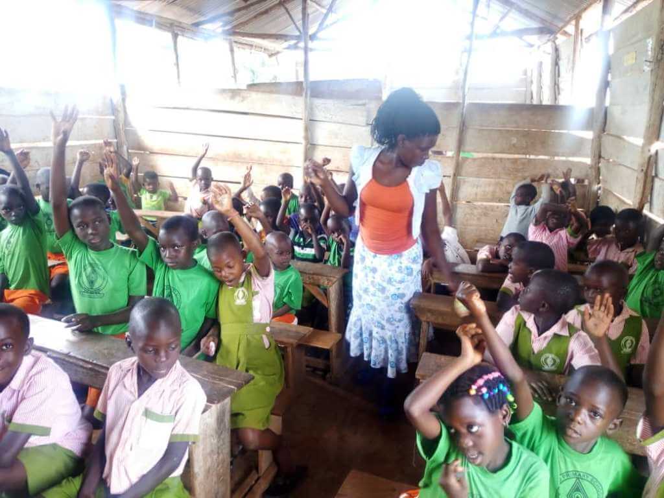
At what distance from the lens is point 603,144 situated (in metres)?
4.84

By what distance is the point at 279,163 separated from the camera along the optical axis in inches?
256

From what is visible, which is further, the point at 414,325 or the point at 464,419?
the point at 414,325

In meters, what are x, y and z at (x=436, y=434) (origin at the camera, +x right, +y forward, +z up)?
(0.30, 1.38, -0.54)

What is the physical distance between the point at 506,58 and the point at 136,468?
37.7ft

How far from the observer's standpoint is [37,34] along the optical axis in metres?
5.63

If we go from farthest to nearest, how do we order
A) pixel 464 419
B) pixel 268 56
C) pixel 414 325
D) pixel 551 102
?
pixel 268 56 → pixel 551 102 → pixel 414 325 → pixel 464 419

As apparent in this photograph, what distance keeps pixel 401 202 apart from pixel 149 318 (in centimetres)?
134

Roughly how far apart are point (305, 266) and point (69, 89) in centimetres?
465

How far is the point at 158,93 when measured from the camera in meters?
6.72

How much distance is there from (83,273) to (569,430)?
2174 millimetres

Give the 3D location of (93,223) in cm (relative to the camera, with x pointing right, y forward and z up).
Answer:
(-114, 225, 12)

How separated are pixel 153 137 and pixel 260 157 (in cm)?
169

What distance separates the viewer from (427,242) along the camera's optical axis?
2635mm

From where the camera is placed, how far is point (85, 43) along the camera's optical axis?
6074 mm

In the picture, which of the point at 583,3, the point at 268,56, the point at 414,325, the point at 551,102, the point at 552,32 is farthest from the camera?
the point at 268,56

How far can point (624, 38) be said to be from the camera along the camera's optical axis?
13.0ft

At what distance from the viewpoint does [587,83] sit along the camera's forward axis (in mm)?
5953

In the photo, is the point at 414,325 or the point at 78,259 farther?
the point at 414,325

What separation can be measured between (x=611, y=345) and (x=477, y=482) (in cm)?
101

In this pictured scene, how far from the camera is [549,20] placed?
7098 mm

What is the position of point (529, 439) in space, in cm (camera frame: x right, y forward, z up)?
(62, 149, -60)

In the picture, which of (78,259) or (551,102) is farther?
(551,102)
